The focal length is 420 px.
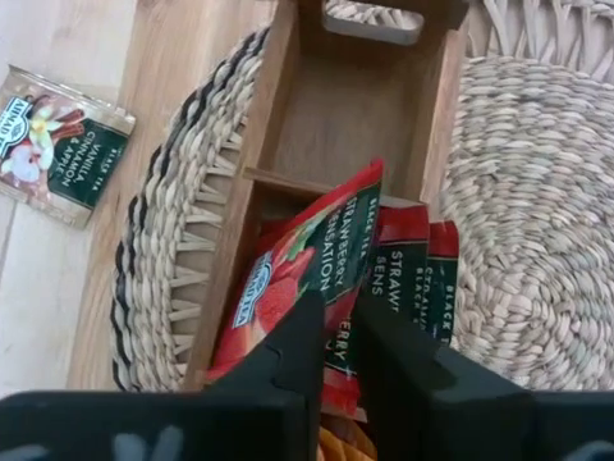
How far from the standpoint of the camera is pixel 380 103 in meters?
0.207

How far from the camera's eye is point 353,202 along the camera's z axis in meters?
0.128

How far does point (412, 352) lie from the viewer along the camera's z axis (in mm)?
71

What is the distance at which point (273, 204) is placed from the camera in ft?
0.573

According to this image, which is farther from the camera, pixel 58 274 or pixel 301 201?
pixel 58 274

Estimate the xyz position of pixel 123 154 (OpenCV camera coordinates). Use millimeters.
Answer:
(-97, -40, 216)

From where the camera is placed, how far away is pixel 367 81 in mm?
206

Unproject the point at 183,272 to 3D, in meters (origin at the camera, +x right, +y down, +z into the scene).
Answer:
(-0.060, 0.020, 0.202)

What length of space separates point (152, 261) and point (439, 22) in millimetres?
164

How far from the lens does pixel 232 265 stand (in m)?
0.153

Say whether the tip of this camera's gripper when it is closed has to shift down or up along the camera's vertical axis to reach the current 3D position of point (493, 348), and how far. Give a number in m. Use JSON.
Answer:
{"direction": "down", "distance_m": 0.036}

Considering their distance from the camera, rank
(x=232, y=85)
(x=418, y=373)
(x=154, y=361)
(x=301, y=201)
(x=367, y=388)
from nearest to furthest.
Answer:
(x=418, y=373) < (x=367, y=388) < (x=301, y=201) < (x=154, y=361) < (x=232, y=85)

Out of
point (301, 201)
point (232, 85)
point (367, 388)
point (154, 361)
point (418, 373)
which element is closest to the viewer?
point (418, 373)

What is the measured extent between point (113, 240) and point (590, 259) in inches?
9.30

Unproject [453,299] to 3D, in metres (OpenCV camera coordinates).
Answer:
(0.047, 0.022, 0.134)

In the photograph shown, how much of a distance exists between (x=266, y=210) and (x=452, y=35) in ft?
0.332

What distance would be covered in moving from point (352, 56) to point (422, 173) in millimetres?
75

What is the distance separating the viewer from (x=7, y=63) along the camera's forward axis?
0.224 metres

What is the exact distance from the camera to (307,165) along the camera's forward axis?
203mm

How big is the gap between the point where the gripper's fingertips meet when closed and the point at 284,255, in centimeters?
3.5

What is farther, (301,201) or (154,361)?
(154,361)

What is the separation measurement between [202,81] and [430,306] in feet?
0.539

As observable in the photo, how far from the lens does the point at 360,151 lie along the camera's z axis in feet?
0.671

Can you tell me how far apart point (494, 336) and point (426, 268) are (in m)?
0.086

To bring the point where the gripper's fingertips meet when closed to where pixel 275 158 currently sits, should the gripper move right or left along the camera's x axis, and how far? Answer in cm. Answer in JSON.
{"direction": "left", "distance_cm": 2.3}

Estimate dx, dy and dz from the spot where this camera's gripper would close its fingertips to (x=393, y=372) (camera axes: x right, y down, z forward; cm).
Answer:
(0.7, 0.5, -3.7)

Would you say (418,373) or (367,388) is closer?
(418,373)
